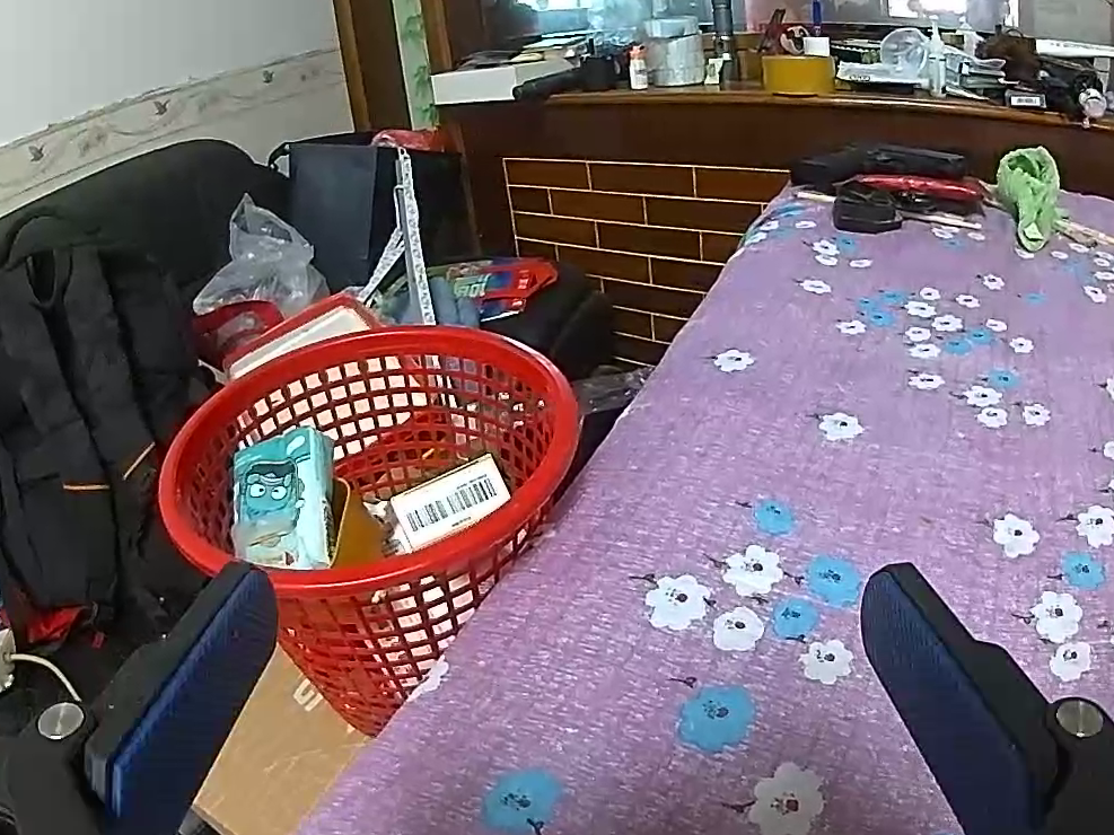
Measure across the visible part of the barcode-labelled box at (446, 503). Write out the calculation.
True size: about 4.7 cm
Edge pixels: (396, 527), (503, 478)
Size in pixels = sqrt((503 - 396)^2 + (527 - 478)^2) = 118 px
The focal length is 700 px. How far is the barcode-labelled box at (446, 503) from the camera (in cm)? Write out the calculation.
Distance from the camera = focal length * true size / size in pixels = 700 * 4.7 / 118 = 27.9 cm
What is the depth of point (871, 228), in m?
0.59
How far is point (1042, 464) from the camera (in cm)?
28.8
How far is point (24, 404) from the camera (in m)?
0.65
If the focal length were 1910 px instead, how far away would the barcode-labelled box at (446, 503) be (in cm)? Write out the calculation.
Distance from the camera = focal length * true size / size in pixels = 1910 * 4.7 / 118 = 76.1 cm
